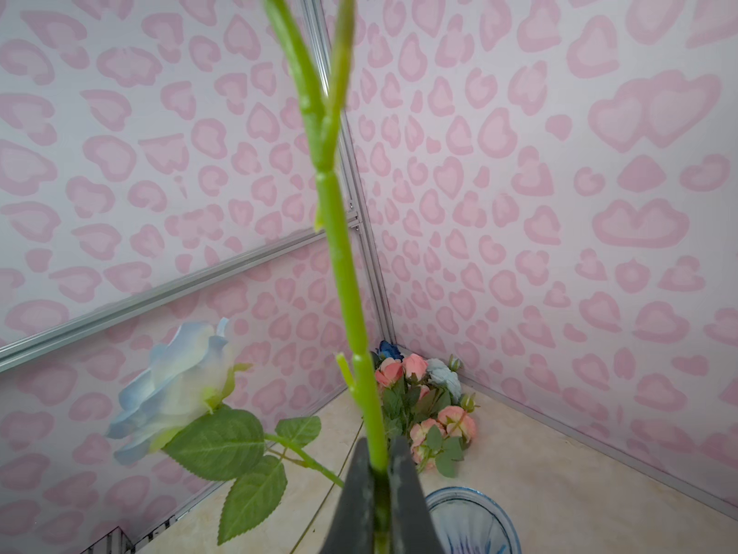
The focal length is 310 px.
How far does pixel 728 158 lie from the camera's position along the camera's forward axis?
324 mm

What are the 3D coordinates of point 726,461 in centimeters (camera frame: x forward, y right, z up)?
(41.3, 50.1, -24.1)

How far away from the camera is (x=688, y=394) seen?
1.383 feet

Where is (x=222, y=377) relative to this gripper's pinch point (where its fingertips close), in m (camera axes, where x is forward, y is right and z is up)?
(0.123, -0.103, -0.014)

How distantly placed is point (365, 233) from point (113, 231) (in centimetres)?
54.1

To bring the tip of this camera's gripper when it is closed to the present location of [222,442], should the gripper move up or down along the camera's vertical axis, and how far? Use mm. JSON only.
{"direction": "down", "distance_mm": 52}

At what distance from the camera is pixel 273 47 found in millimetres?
688

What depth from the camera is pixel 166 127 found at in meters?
0.601

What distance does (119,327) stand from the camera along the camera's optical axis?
60.2 centimetres

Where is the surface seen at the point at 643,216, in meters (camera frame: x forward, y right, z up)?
(0.397, 0.364, 0.075)

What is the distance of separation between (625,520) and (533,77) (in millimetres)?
611

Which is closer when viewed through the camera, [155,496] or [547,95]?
[547,95]

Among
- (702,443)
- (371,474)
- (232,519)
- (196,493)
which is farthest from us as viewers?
(196,493)

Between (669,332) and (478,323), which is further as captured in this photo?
(478,323)

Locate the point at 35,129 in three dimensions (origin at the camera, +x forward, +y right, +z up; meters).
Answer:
(0.506, -0.523, 0.217)

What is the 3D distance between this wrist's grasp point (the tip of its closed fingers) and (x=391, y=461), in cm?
1.6

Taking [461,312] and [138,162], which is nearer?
[138,162]

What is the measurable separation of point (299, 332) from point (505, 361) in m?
0.508

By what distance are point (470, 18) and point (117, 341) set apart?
2.670ft

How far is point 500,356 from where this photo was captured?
2.199 feet

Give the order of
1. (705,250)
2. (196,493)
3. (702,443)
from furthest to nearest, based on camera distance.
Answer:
1. (196,493)
2. (702,443)
3. (705,250)

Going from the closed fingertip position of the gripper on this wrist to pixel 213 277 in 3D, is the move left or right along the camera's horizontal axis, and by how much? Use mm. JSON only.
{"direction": "left", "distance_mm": 322}

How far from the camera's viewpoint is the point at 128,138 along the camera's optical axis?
1.877ft

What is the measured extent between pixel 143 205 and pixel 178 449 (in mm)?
555

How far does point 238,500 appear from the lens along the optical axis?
0.664ft

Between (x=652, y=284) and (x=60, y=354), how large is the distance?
94.9cm

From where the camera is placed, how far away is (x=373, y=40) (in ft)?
2.096
